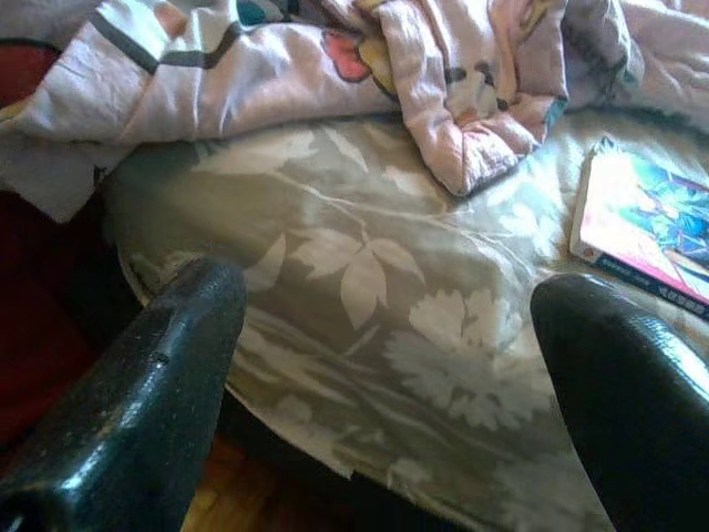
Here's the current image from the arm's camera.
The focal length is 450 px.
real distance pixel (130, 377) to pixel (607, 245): 0.32 metres
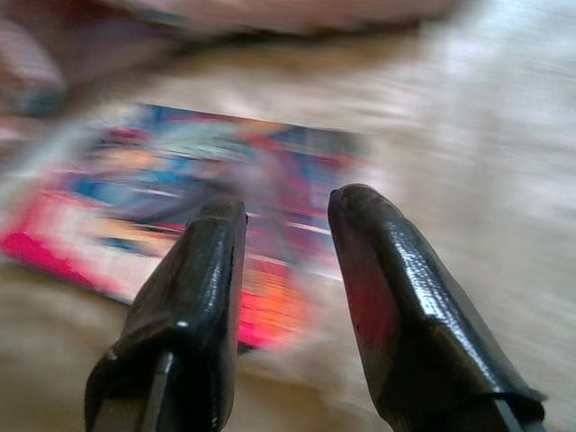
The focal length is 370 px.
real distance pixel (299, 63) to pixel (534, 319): 0.27 metres
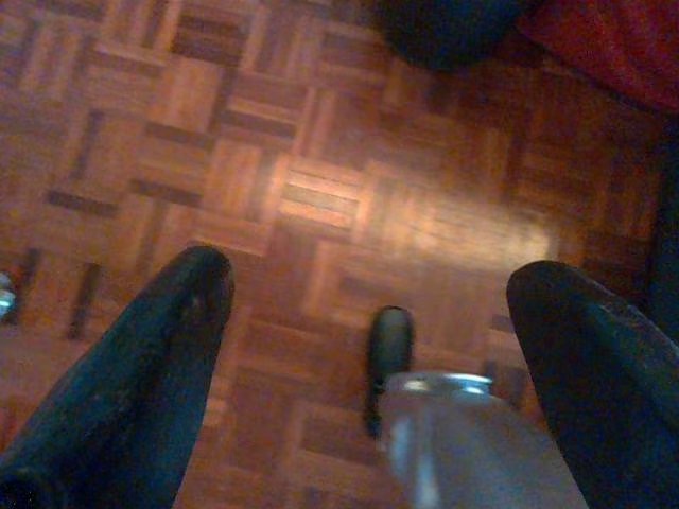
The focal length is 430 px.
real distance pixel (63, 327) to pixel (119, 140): 0.31 metres
